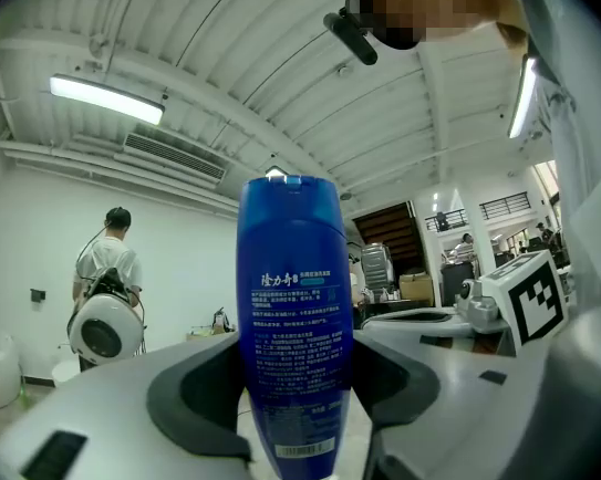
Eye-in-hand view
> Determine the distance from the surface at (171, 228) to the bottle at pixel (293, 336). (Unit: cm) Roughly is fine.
About 258cm.
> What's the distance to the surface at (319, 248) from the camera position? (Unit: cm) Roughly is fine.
I'd estimate 8cm.
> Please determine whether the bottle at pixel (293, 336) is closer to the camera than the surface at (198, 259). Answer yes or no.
Yes
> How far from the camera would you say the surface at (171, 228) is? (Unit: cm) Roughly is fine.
About 195cm.
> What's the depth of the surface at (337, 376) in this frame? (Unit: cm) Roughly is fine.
Somewhere near 8cm.
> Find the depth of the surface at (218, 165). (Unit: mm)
About 2031mm from the camera.
